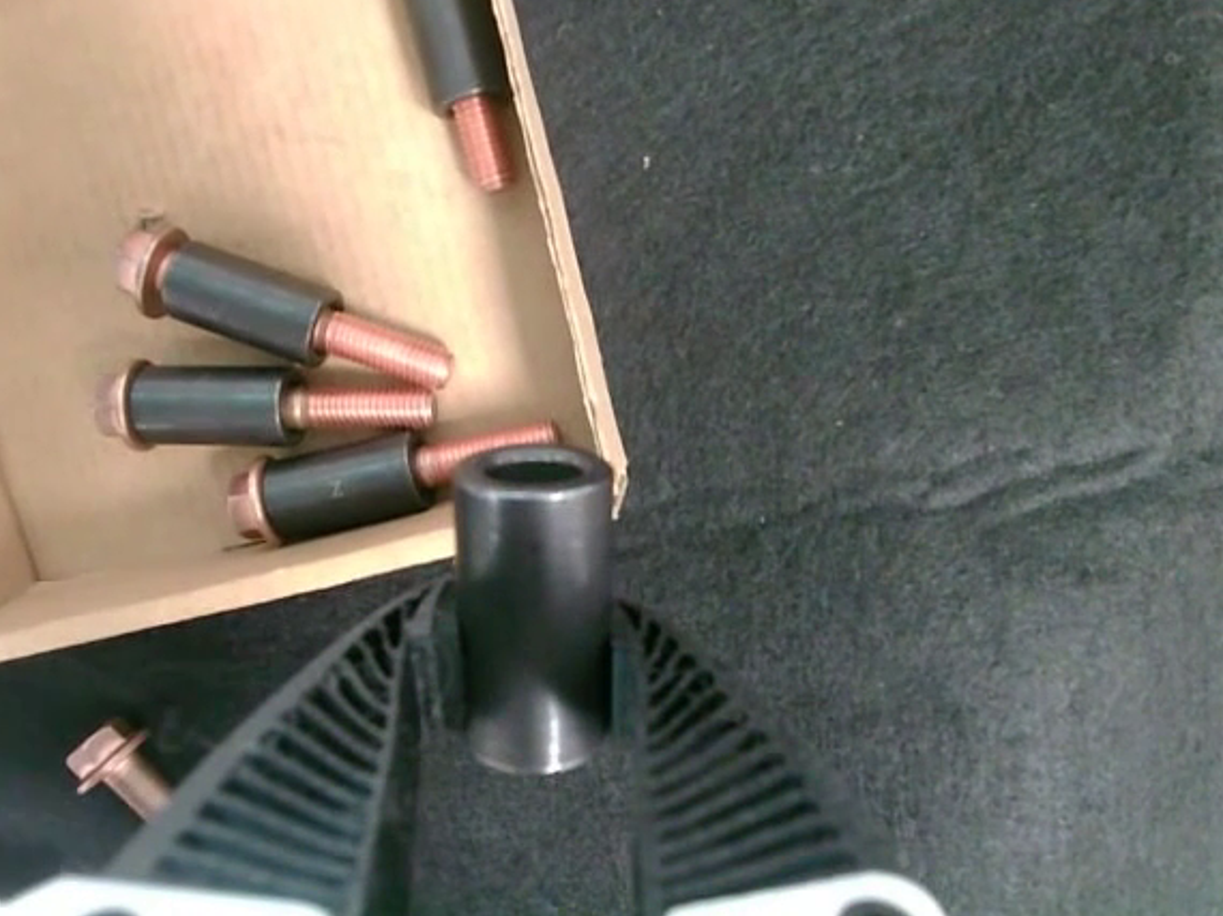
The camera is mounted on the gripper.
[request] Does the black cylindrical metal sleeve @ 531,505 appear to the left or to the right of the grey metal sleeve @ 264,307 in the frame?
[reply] right
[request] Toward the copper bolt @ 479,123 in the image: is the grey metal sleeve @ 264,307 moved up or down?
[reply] up
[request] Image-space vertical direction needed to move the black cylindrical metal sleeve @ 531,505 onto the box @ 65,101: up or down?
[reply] up
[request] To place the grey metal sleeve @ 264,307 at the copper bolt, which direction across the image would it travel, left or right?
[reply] right
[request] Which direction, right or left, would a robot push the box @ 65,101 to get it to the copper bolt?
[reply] right
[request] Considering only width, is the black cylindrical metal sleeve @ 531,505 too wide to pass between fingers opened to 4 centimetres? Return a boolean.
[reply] false
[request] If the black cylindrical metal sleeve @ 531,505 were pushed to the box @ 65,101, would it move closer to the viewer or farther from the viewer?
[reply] farther
